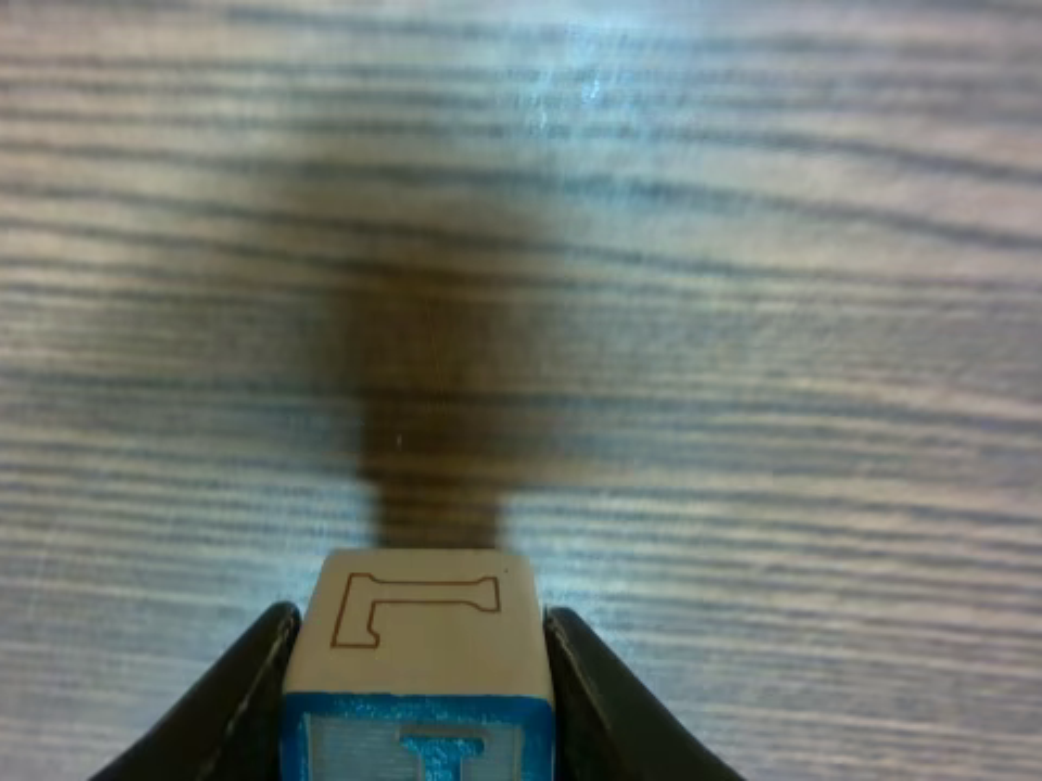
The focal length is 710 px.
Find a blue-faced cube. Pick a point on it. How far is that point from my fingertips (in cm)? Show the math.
Where the fingertips would meet: at (417, 645), depth ≈ 9.5 cm
Blue-faced cube: at (417, 675), depth ≈ 7.5 cm
Forward = object depth - fingertip depth = 7.5 - 9.5 = -2.0 cm
Right of the fingertips ≈ 0.0 cm
Down from the fingertips ≈ -0.4 cm
Distance = √(forward² + right² + down²) = √((-2.0)² + 0.0² + (-0.4)²) = 2.0 cm
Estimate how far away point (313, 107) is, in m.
0.108
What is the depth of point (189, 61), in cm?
10.8
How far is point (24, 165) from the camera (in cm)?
11.2
